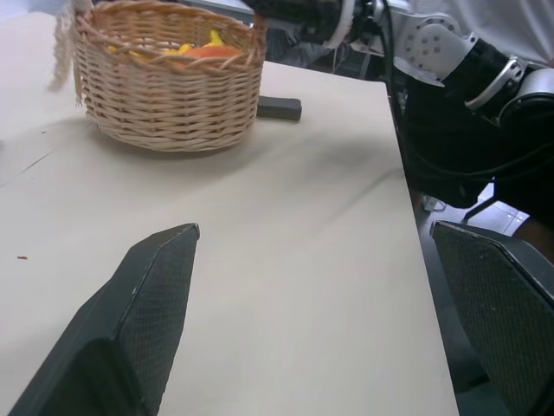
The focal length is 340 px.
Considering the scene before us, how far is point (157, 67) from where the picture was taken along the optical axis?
27.4 cm

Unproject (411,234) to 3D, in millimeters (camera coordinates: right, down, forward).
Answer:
(128, 24, 323)

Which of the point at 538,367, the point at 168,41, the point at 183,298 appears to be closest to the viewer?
the point at 538,367

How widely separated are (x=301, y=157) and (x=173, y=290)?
32.5cm

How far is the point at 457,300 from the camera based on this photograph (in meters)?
0.088

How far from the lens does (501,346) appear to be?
71 mm

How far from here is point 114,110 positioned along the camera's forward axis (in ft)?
1.001

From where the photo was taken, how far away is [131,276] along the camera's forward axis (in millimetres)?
67

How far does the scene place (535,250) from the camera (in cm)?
7.1

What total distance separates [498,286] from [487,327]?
10 millimetres

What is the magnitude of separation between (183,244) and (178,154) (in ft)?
0.901

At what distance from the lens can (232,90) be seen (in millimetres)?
317

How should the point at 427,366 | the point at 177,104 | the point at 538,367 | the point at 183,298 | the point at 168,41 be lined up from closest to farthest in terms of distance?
the point at 538,367
the point at 183,298
the point at 427,366
the point at 177,104
the point at 168,41

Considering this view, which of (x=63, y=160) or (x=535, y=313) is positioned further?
(x=63, y=160)

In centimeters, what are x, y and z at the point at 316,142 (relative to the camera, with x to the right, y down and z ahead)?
(4.9, -8.3, 42.5)

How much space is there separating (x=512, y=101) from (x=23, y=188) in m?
0.452

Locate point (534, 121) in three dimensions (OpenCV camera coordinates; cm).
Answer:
(25.3, -8.6, 33.1)

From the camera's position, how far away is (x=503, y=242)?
0.244ft

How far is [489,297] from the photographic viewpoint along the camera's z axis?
0.244ft

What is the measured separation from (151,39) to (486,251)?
1.446 feet

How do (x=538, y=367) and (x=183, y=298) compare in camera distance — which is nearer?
(x=538, y=367)

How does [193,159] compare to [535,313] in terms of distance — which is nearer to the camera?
[535,313]

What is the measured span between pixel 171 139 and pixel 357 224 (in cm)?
19.3
